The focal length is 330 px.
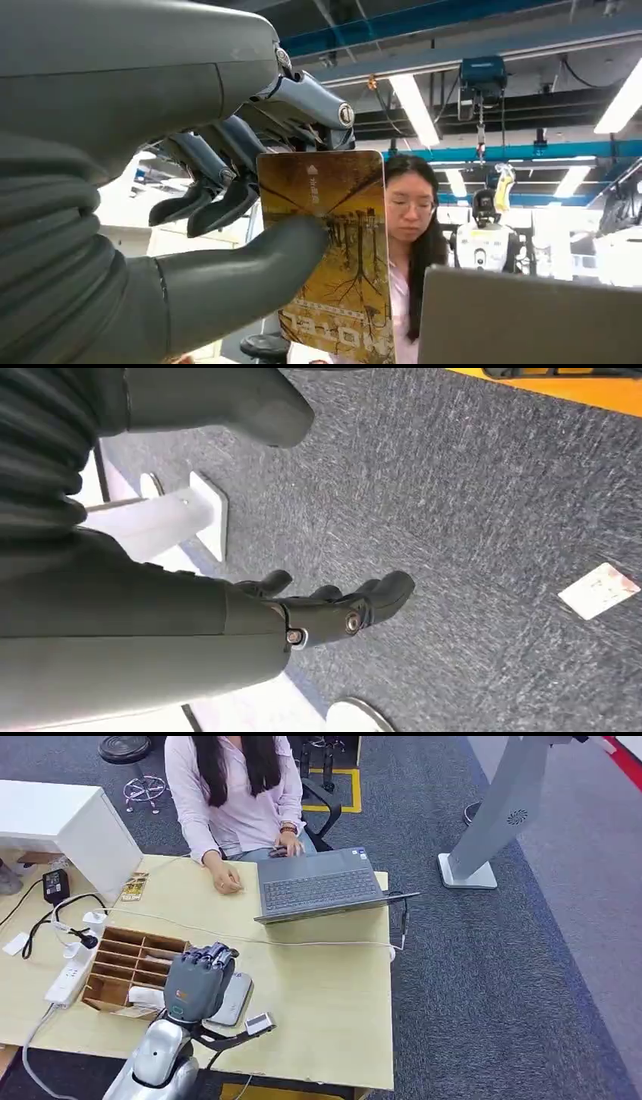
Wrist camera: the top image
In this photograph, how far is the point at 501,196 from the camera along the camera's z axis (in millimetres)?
1811

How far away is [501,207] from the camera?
179.8 cm
